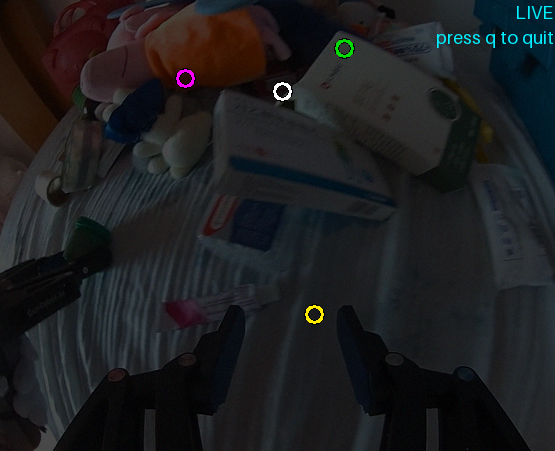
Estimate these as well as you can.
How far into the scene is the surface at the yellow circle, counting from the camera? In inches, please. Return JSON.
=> {"result_in": 5.7}
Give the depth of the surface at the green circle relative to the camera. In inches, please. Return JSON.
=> {"result_in": 5.8}
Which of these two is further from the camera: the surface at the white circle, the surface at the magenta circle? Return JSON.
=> {"result": "surface at the white circle"}
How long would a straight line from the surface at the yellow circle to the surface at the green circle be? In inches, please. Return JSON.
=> {"result_in": 7.5}
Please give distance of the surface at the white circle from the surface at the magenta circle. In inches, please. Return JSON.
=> {"result_in": 4.7}
